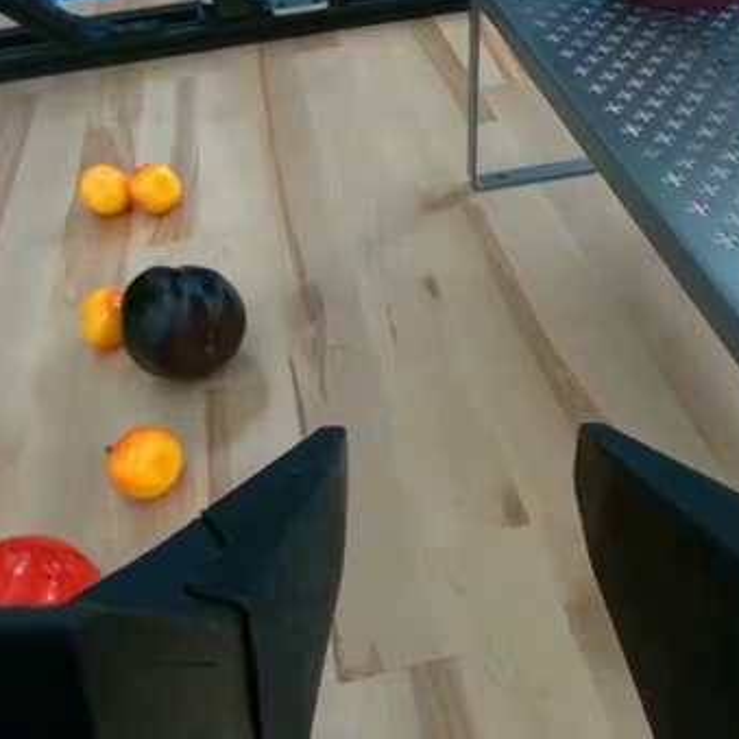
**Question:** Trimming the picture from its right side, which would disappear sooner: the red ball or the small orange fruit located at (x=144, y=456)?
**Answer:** The small orange fruit.

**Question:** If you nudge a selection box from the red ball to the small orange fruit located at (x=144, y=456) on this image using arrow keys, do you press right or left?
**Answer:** Right.

